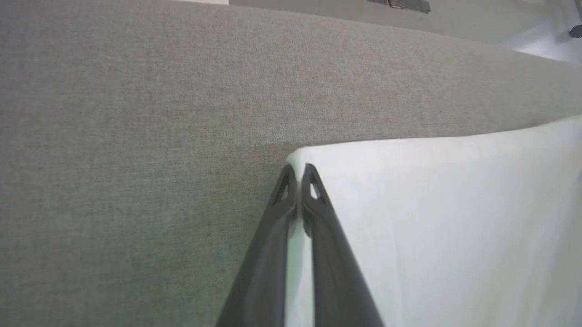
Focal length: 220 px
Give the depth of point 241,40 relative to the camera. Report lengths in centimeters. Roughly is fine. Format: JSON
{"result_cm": 14}
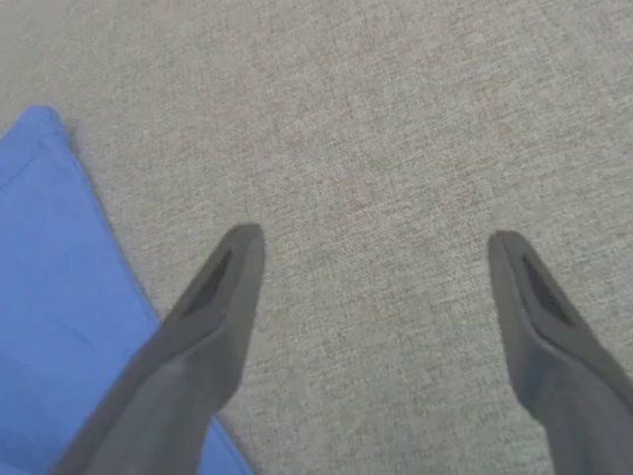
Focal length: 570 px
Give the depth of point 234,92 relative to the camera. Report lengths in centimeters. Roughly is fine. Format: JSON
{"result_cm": 20}
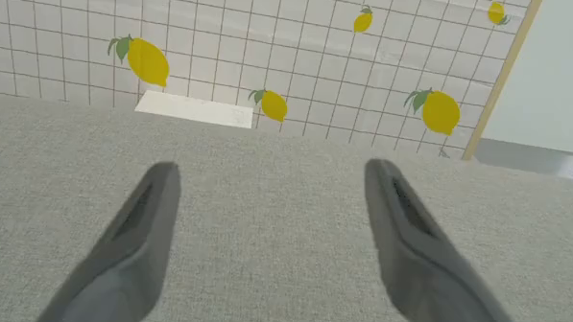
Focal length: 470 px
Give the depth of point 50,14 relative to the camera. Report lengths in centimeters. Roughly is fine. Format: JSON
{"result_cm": 82}
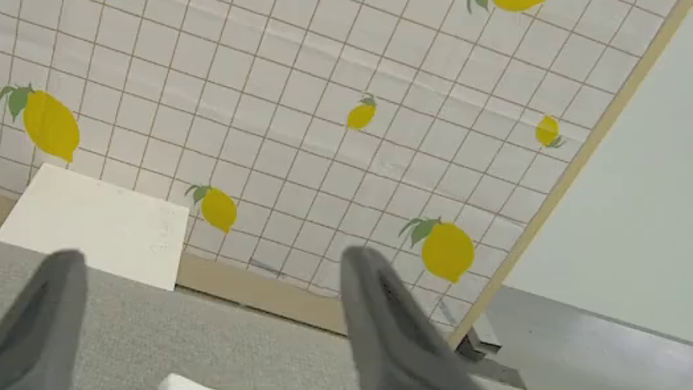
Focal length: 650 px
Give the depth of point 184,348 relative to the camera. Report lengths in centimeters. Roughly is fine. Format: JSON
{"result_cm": 36}
